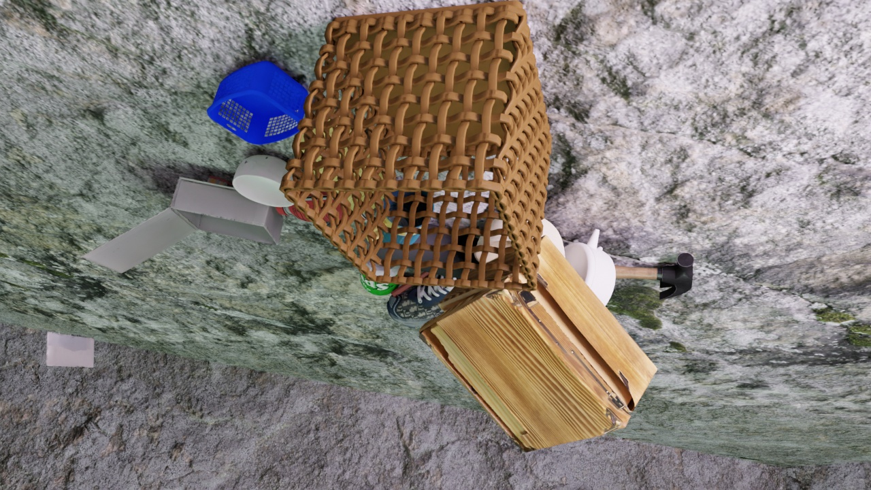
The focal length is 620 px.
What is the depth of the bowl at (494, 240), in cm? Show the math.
Edge pixels: (474, 253), (564, 245)
Actual span across the line of sight: about 14.9 cm
Apparent span = sqrt((564 - 474)^2 + (253 - 245)^2) = 90 px
Distance = focal length * actual span / apparent span = 620 * 14.9 / 90 = 102.6 cm
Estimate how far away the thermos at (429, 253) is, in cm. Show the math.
Edge pixels: (377, 255), (478, 258)
Actual span across the line of sight: about 18.1 cm
Apparent span = sqrt((478 - 377)^2 + (258 - 255)^2) = 101 px
Distance = focal length * actual span / apparent span = 620 * 18.1 / 101 = 111.1 cm
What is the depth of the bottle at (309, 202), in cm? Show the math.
Edge pixels: (275, 207), (366, 219)
Actual span across the line of sight: about 15.4 cm
Apparent span = sqrt((366 - 275)^2 + (219 - 207)^2) = 92 px
Distance = focal length * actual span / apparent span = 620 * 15.4 / 92 = 103.8 cm
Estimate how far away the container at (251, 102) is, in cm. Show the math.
Edge pixels: (221, 82), (298, 131)
Actual span across the line of sight: about 11.7 cm
Apparent span = sqrt((298 - 221)^2 + (131 - 82)^2) = 91 px
Distance = focal length * actual span / apparent span = 620 * 11.7 / 91 = 79.7 cm
